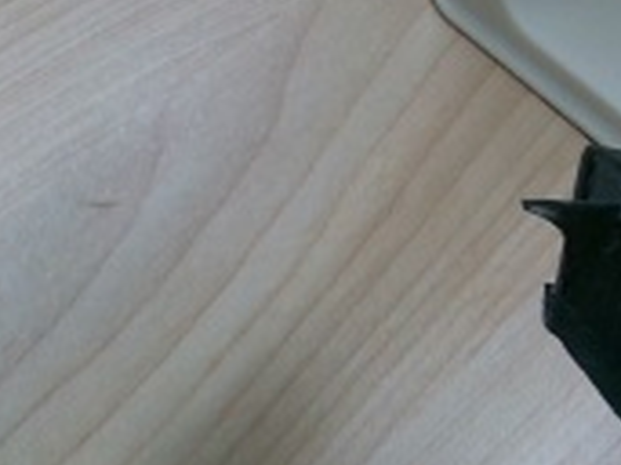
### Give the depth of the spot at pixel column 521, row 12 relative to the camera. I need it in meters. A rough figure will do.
0.19

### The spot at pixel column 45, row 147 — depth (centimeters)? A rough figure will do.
17

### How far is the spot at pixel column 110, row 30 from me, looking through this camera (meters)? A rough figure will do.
0.18

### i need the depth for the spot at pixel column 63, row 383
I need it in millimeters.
151

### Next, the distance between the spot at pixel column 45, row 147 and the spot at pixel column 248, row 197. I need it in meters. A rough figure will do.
0.05

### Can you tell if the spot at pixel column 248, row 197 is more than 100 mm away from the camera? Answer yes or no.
yes

